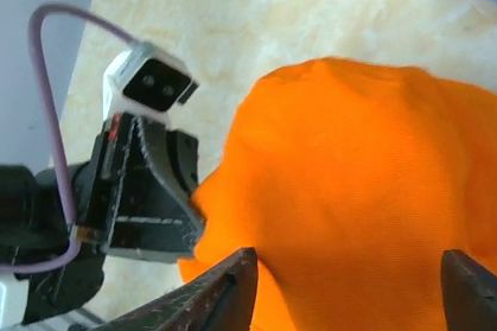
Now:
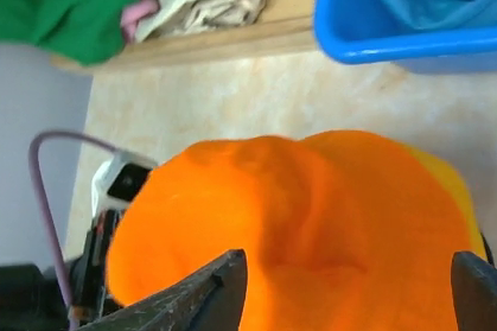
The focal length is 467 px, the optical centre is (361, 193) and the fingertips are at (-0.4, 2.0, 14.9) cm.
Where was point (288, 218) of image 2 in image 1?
[465, 187]
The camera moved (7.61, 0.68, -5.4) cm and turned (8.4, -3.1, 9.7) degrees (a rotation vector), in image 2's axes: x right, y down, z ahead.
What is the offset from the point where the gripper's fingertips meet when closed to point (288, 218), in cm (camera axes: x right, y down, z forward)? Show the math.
Same point in image 1: (465, 187)
Lens distortion: small
Corrected for the turn = (465, 187) rotated by (-8.4, 3.1, -9.7) degrees = (496, 236)
Parallax in x = 496 - 288 = 208 px
Pixels from centre = 496 - 361 = 135 px
Depth = (focal length * move right - pixels from centre * move ahead) / parallax = (467 * 7.61 - 135 * (-5.4)) / 208 = (3553.87 - (-729)) / 208 = 4282.87 / 208 = 20.6 cm
Right of the camera = (x - centre x) * depth / focal length = (288 - 361) * 20.6 / 467 = -3.2 cm
Down from the camera = (y - centre y) * depth / focal length = (218 - 193) * 20.6 / 467 = 1.1 cm
From the fingertips = (right, down, depth) - fingertips = (-3.2, 1.1, 20.6) - (-0.4, 2.0, 14.9) = (-2.8, -0.9, 5.7) cm
Would closing now pinch that exact spot? no
